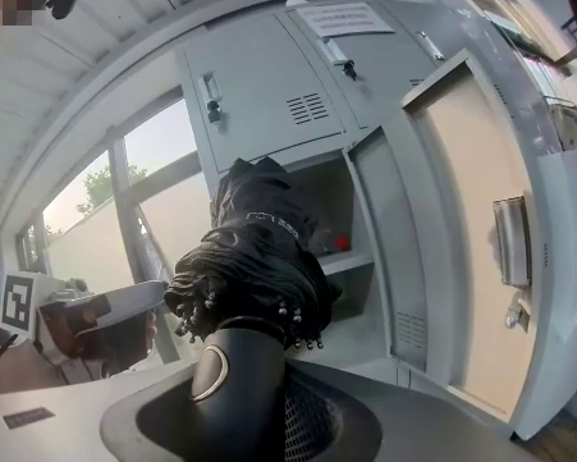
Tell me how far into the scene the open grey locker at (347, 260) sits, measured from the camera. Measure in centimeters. It's about 42.0 cm away.
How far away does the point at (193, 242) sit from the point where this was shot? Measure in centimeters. 126.3 cm or so.
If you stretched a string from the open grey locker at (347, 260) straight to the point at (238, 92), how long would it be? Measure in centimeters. Roughly 44.5 cm.
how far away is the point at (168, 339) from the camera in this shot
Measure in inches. Depth: 43.3 in.
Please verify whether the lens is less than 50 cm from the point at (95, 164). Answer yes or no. No
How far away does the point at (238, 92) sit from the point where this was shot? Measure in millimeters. It's roughly 392 mm from the lens.
